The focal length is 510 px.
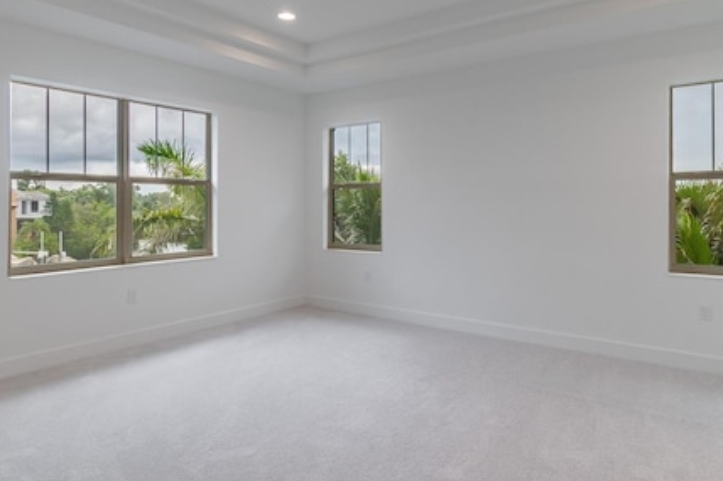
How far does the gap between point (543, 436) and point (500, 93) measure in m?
3.03

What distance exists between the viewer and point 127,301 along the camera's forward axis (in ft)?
15.2

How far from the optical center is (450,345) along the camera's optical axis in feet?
14.9

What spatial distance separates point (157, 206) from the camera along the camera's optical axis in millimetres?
5013

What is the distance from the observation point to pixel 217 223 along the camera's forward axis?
530 cm

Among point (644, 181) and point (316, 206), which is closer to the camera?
point (644, 181)

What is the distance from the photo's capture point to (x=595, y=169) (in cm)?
413

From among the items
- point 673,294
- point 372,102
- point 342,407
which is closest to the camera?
point 342,407

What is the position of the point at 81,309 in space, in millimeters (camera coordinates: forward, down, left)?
(4323, 546, 2255)

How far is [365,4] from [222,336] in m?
3.20

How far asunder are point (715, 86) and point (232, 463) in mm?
4208

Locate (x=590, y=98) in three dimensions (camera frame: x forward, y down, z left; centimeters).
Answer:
(410, -119, -192)

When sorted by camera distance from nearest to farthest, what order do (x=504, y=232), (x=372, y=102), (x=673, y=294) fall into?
(x=673, y=294)
(x=504, y=232)
(x=372, y=102)

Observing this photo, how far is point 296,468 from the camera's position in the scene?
2538mm

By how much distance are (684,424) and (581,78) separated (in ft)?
8.88

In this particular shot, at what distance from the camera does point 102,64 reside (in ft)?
13.9

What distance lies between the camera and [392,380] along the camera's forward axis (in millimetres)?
3682

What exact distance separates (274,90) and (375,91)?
118cm

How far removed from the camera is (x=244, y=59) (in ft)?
15.3

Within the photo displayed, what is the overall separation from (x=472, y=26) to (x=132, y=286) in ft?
12.1

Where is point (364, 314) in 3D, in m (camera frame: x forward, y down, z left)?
(5.72, 0.80, -0.04)

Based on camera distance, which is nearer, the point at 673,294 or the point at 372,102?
the point at 673,294

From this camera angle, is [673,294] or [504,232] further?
[504,232]
